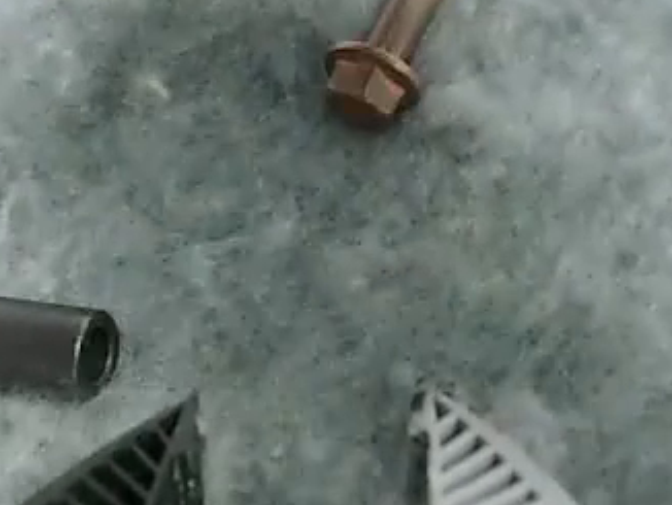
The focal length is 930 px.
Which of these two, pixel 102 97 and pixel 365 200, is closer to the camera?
pixel 365 200

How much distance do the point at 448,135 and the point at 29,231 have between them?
8.9cm

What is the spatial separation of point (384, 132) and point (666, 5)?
0.055 m

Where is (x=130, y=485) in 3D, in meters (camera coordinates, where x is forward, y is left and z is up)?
(0.110, 0.025, -0.028)

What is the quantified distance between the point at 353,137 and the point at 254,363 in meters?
0.048

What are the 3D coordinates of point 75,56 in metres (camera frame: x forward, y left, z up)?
(0.204, 0.058, 0.044)

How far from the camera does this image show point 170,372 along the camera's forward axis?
0.176 meters

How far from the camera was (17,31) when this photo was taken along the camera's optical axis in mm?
210

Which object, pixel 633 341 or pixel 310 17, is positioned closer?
pixel 633 341

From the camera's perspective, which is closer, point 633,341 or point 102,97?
point 633,341

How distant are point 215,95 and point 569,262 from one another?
0.079m

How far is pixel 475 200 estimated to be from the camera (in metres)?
0.174

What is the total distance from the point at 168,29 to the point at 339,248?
0.213ft

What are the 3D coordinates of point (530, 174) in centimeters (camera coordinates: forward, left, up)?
(17.4, -3.5, 1.4)

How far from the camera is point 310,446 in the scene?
0.166m

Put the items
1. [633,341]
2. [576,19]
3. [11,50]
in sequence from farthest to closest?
[11,50]
[576,19]
[633,341]

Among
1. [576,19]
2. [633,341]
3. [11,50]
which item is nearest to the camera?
[633,341]

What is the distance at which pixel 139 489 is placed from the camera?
11.0 centimetres

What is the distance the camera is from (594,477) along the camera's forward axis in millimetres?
155

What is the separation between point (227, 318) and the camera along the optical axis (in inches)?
6.95

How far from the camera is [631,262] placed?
0.542ft

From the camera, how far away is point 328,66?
181 mm
